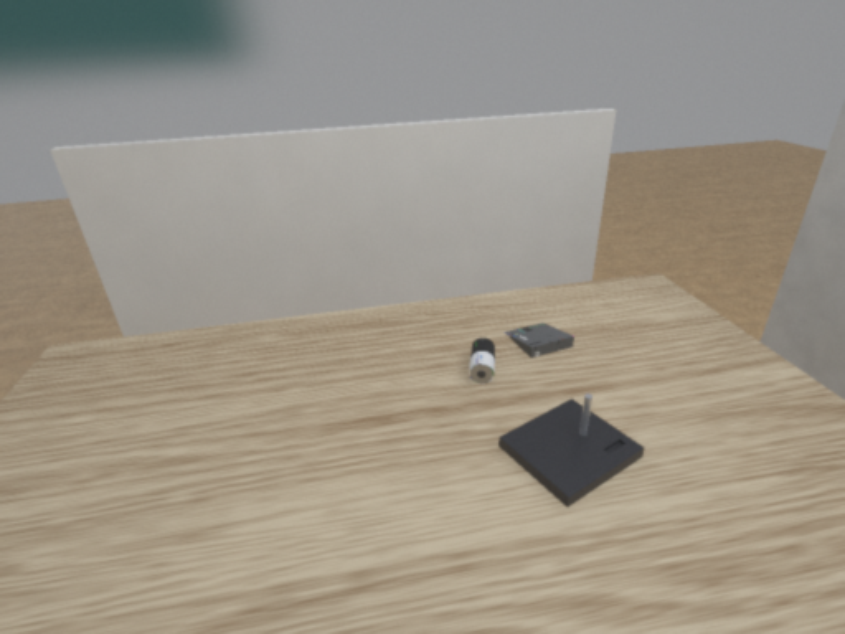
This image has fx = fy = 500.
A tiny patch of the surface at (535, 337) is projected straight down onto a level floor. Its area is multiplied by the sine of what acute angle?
Approximately 78 degrees.
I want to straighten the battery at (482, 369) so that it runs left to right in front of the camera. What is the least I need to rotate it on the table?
Approximately 82 degrees.
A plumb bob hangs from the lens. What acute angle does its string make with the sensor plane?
Approximately 30 degrees.
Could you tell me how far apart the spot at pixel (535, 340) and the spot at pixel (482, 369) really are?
Approximately 91 mm.
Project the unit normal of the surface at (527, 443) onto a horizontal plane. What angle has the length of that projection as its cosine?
Approximately 90 degrees.
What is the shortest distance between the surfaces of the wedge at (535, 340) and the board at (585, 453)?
Approximately 87 mm.
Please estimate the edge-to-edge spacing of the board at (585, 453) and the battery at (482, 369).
Approximately 71 mm.
